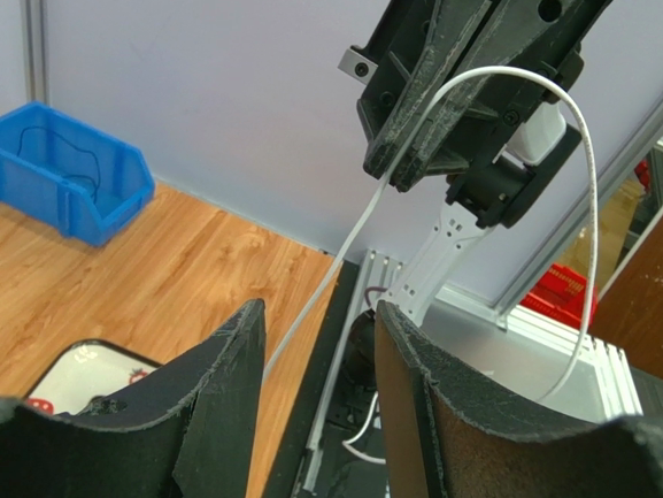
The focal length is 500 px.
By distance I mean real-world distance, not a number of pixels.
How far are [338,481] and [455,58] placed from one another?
2.007ft

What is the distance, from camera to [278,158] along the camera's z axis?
3.101 ft

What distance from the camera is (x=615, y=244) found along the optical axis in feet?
9.007

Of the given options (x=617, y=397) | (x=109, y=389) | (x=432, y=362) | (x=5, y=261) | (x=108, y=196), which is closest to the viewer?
(x=432, y=362)

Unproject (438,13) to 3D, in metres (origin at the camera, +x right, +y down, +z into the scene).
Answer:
(0.034, -0.075, 0.158)

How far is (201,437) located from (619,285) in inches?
105.86

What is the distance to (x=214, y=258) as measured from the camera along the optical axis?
86.6 cm

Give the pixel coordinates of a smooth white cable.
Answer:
[592,189]

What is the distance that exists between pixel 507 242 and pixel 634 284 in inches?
71.18

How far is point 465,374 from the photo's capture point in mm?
91

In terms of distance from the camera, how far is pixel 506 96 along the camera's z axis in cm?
19.8

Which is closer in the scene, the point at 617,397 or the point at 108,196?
the point at 108,196

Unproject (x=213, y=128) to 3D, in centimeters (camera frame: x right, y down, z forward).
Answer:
(-22.6, -22.9, 93.9)

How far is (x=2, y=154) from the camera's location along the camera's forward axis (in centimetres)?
71.7

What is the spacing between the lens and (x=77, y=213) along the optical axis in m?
0.750

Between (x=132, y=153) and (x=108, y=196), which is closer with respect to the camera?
(x=132, y=153)

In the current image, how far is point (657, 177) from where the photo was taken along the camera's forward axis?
2.962 m

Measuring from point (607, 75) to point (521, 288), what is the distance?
40.6cm
